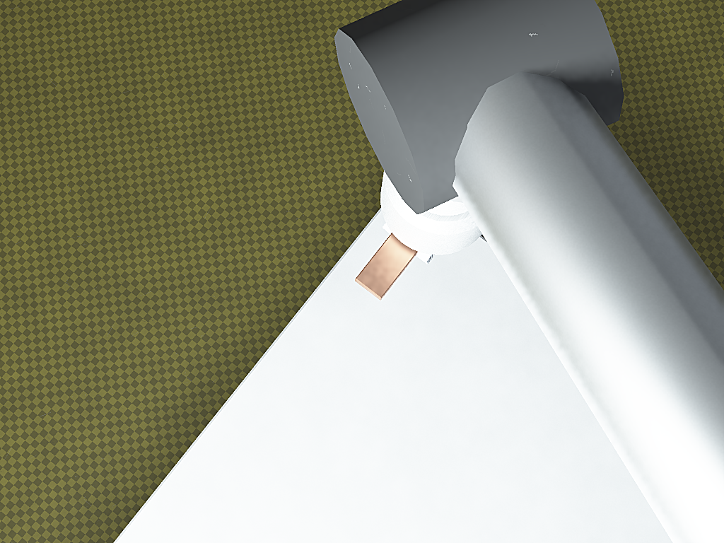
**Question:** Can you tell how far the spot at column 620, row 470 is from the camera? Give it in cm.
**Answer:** ~101 cm.

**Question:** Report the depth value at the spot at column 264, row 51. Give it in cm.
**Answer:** ~193 cm.

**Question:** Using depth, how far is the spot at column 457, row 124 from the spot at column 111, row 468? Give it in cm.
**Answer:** ~146 cm.

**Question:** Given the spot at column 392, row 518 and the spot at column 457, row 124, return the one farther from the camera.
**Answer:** The spot at column 392, row 518.

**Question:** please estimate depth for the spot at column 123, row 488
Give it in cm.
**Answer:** ~178 cm.

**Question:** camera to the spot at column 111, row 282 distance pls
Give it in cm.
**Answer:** ~185 cm.

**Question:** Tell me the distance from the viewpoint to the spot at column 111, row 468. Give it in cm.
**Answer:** ~179 cm.

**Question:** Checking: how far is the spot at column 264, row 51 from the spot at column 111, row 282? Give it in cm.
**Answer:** ~42 cm.

